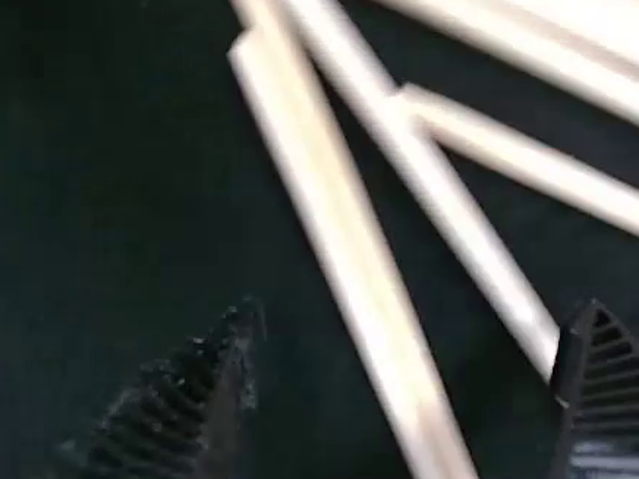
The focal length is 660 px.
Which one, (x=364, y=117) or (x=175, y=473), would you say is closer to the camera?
(x=175, y=473)

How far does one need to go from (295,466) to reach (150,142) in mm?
75

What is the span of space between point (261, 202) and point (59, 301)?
45mm

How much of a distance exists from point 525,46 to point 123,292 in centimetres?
9.3

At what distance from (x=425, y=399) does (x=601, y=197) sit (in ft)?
0.182

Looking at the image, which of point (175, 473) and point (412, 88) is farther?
point (412, 88)

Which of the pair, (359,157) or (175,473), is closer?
(175,473)

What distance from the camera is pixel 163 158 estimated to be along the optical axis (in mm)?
129

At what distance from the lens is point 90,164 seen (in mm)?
128

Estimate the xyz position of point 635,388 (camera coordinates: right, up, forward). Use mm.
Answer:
(47, -22, 101)

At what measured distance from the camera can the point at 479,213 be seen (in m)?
0.136

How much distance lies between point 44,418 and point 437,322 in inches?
3.29

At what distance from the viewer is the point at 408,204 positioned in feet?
0.441

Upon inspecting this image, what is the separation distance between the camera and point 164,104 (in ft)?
0.417

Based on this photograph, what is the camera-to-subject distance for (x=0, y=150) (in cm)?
12.6

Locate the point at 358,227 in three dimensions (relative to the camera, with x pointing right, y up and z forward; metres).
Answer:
(0.008, 0.002, 0.133)

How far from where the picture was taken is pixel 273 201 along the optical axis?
0.133m

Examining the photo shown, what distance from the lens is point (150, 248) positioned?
132 millimetres

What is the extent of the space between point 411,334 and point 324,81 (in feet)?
0.179

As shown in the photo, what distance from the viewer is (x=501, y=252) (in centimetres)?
13.8

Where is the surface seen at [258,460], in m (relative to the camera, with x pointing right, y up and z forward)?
(-0.013, -0.047, 0.143)
